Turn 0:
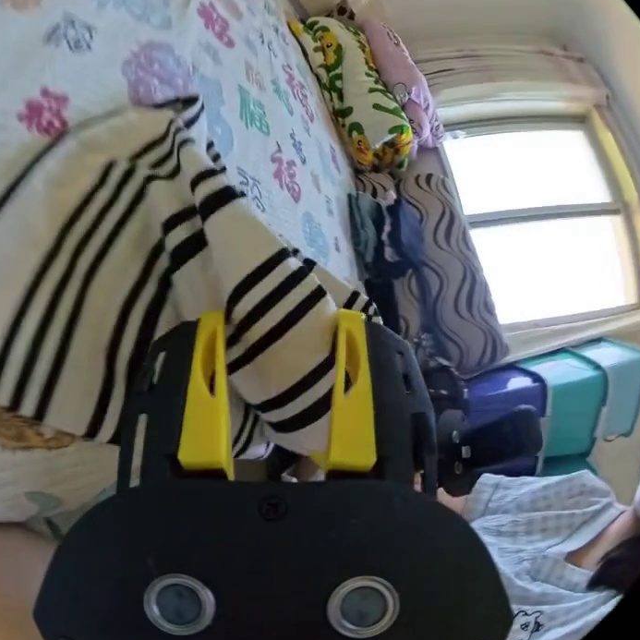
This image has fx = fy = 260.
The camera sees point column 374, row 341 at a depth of 4.0 in.
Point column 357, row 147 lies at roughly 40.9 in from the camera.
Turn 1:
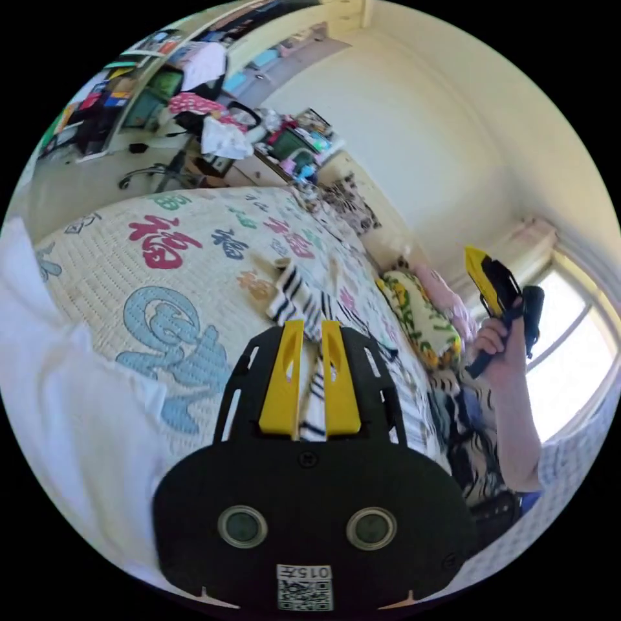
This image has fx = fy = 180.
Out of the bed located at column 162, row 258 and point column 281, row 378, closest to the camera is point column 281, row 378.
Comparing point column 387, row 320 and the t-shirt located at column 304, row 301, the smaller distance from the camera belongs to the t-shirt located at column 304, row 301.
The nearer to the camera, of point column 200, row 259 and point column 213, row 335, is point column 213, row 335.
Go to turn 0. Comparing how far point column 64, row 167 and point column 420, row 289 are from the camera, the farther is point column 420, row 289.
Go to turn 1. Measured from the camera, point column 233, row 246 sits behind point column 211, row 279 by 3.0 in.
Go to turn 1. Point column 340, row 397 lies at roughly 2.8 in from the camera.
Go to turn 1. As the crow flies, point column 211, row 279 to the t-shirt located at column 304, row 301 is 7.6 in.
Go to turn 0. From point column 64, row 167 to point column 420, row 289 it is 48.8 in.
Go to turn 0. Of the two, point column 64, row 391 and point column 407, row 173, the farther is point column 407, row 173.
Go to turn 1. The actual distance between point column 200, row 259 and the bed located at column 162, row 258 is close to 2.5 in.
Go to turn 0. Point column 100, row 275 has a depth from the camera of 5.0 in.
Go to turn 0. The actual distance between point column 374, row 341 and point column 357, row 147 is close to 49.0 in.
